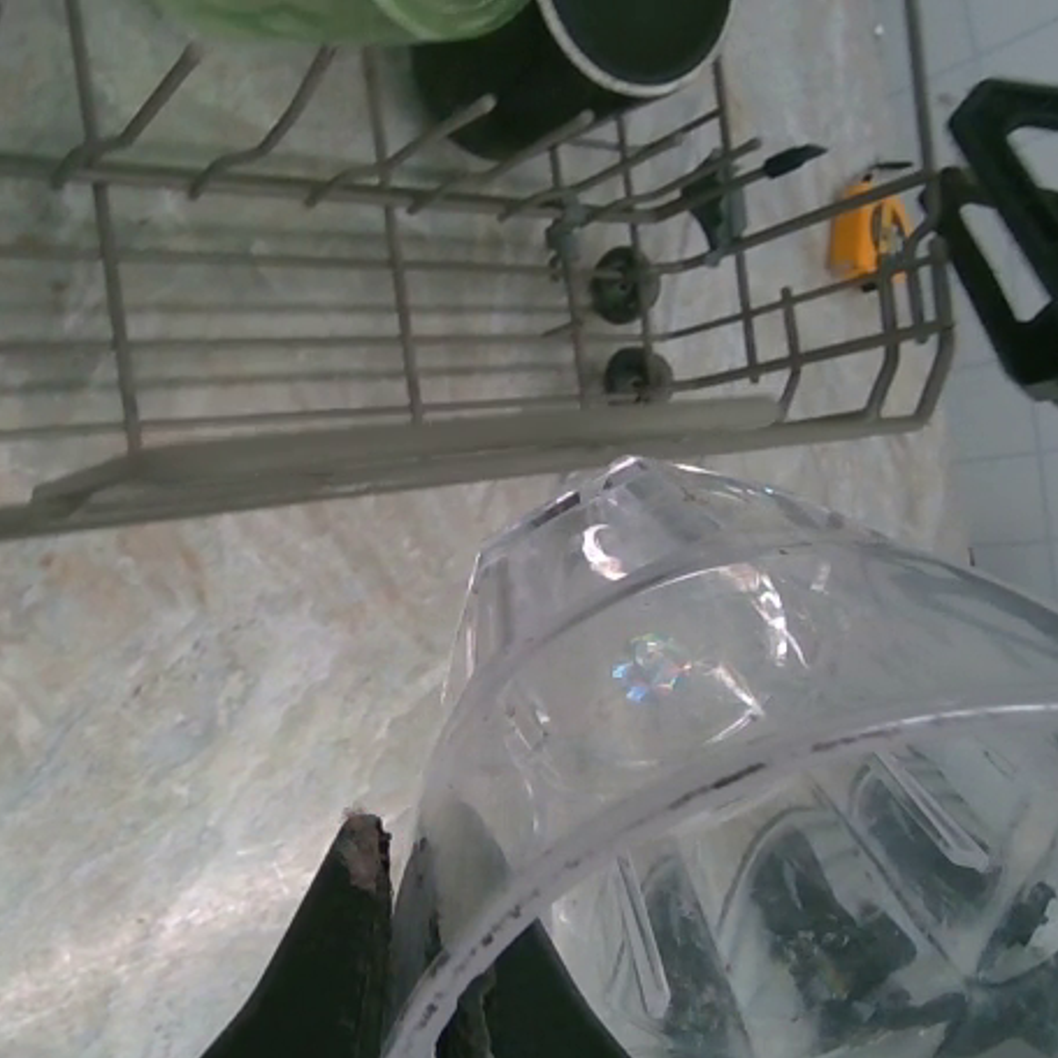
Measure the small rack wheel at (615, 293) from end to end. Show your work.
True span ≈ 3.1 cm
Opposite edges: (597, 312), (646, 262)
Span in pixels = √((646 − 597)² + (312 − 262)²) = 70 px
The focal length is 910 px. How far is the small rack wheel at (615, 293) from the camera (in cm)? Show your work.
Depth = focal length × true span ÷ span in pixels = 910 × 3.1 ÷ 70 = 40.3 cm
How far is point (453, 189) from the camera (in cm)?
39.9
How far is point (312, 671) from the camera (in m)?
0.35
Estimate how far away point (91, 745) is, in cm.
30.6
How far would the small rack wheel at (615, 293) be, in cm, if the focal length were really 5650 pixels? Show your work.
Depth = focal length × true span ÷ span in pixels = 5650 × 3.1 ÷ 70 = 250.2 cm
